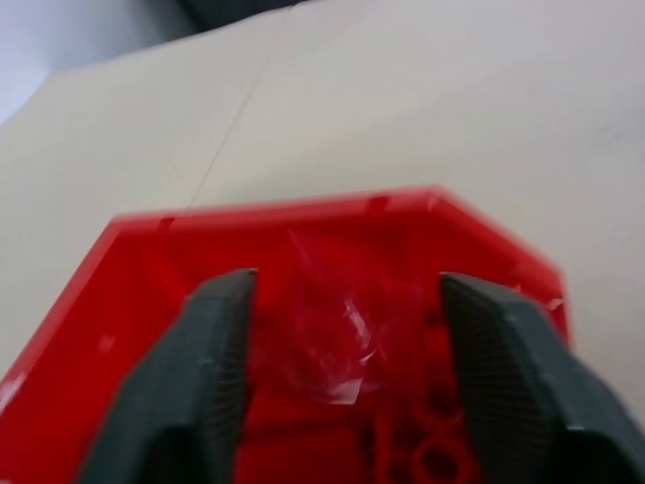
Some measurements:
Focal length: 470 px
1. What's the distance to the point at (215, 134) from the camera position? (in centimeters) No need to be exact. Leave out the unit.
40
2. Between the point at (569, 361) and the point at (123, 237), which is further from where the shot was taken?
point at (123, 237)
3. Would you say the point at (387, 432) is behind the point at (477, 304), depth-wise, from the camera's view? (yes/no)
Yes.
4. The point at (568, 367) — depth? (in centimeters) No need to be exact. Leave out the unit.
6
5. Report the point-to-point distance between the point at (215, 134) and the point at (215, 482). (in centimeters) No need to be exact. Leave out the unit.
36
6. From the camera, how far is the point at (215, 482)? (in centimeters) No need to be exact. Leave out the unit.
6
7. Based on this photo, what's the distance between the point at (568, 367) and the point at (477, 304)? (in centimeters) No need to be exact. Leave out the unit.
2
